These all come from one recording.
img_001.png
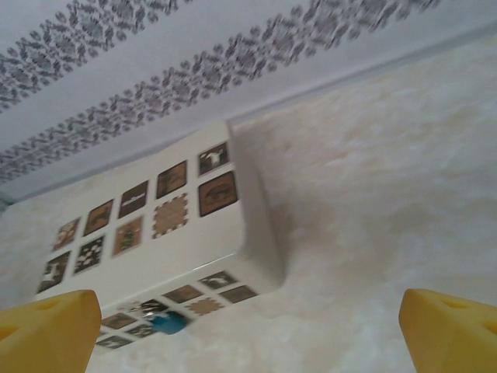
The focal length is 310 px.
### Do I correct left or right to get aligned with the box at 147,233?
left

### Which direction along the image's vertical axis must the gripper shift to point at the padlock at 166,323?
down

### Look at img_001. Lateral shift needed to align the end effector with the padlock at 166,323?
left: 3.0 inches

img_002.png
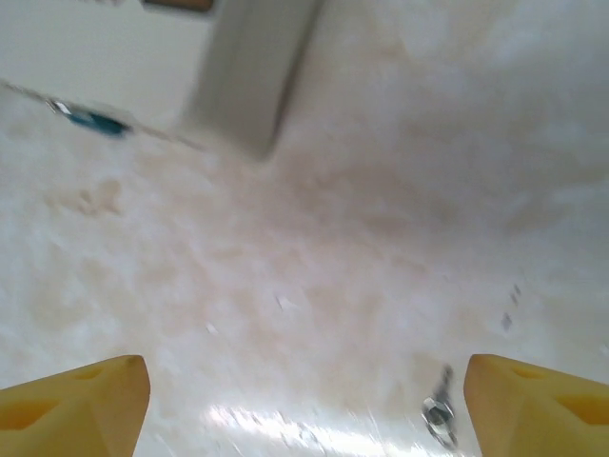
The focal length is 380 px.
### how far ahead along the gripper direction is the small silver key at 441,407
around 2.3 inches

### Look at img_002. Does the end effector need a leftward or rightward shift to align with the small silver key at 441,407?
right

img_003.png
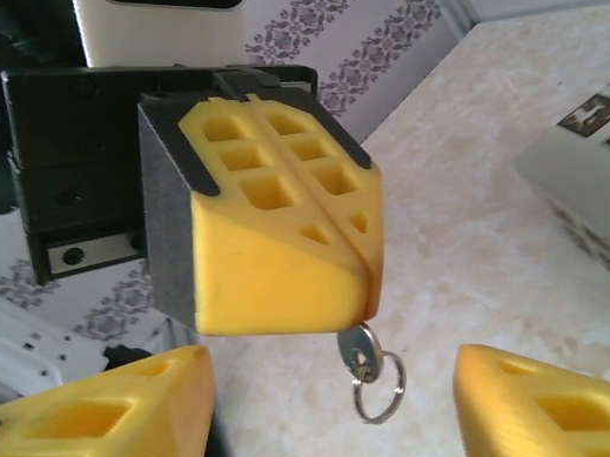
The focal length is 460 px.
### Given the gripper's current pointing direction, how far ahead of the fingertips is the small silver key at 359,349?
around 0.3 inches

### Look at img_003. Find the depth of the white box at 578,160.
around 12.8 inches

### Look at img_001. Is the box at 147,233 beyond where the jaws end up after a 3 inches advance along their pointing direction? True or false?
true

